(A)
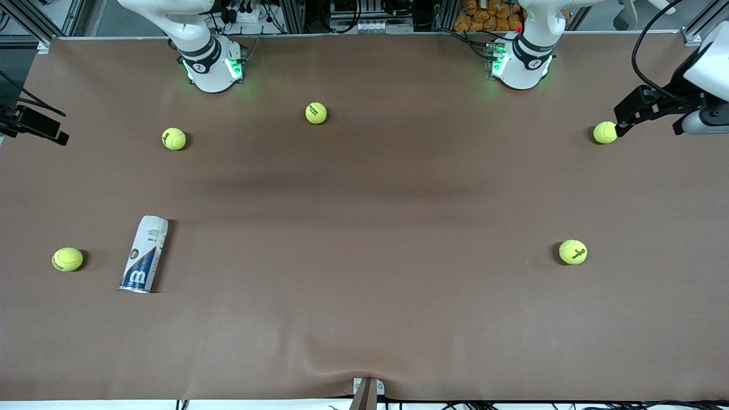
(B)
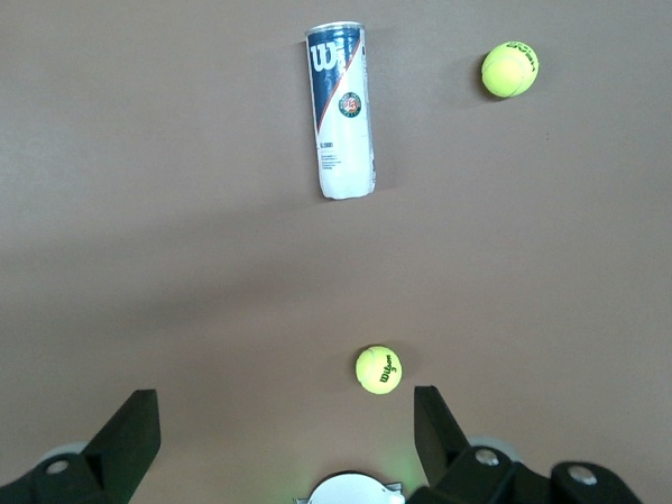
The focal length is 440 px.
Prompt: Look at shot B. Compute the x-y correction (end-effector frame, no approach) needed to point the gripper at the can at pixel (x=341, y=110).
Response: It needs 46 mm right and 169 mm up.

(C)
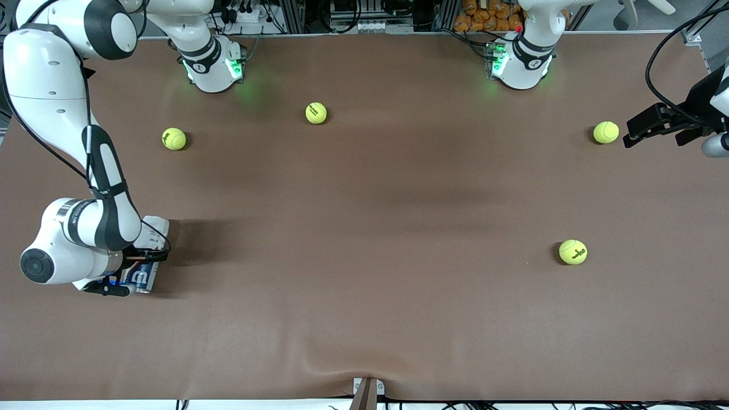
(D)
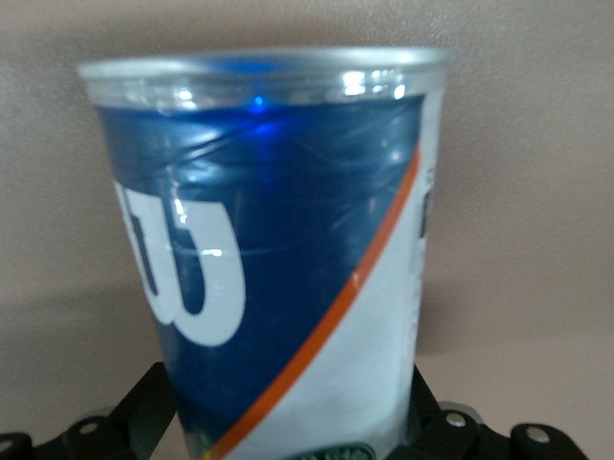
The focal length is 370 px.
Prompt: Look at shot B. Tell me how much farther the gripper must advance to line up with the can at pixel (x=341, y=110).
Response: Approximately 387 mm.

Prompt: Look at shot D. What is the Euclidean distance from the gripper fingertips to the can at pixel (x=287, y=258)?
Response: The fingertips are 97 mm from the can at pixel (x=287, y=258).

